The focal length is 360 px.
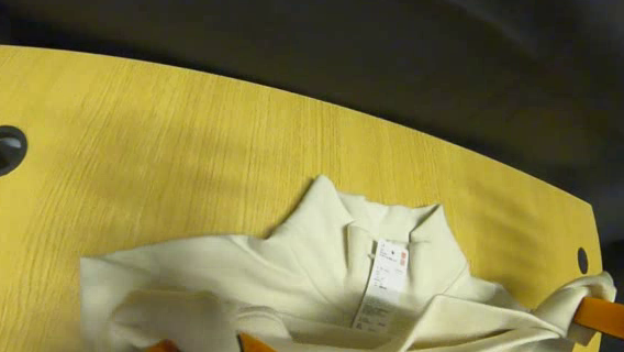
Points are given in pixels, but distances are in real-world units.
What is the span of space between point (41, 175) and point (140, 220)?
12.5 cm

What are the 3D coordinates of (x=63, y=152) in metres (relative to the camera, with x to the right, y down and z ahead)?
(-0.260, -0.033, 0.304)

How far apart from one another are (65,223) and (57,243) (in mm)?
24

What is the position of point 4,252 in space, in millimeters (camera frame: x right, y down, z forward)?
(-283, 80, 228)

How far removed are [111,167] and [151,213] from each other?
0.239ft

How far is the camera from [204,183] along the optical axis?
1.131 feet

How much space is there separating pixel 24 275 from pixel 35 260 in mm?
21

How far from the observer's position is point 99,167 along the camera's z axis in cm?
31.0

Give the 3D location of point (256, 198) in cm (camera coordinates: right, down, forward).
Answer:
(-5.7, 2.6, 35.7)

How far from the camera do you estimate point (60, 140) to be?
30.9 centimetres

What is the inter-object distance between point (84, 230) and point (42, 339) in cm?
12.7

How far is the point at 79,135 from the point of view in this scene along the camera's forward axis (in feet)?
1.050

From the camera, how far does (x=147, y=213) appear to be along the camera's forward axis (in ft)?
1.005

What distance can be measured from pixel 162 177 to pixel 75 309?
172 mm

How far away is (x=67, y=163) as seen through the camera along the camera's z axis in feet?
0.982

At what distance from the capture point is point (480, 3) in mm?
320

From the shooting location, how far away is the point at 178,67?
0.413 m

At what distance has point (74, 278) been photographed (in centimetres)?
24.8
